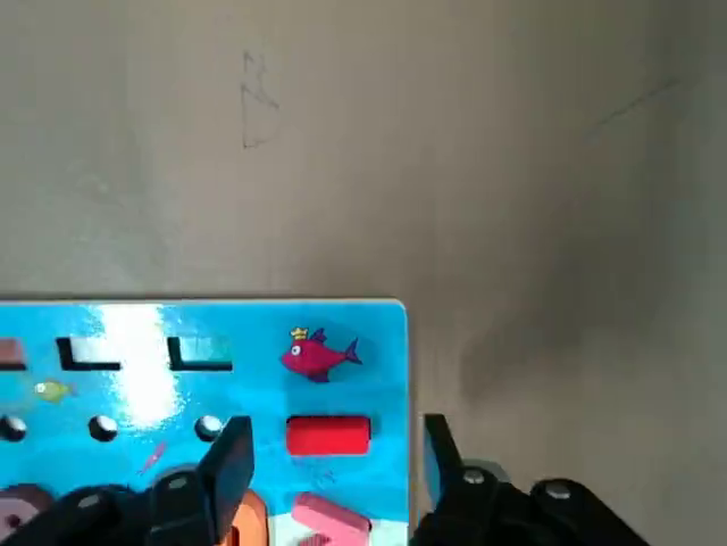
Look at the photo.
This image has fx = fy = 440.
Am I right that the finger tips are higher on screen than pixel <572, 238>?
No.
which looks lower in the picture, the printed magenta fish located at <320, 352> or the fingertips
The fingertips.
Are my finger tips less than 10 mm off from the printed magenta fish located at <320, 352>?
No.
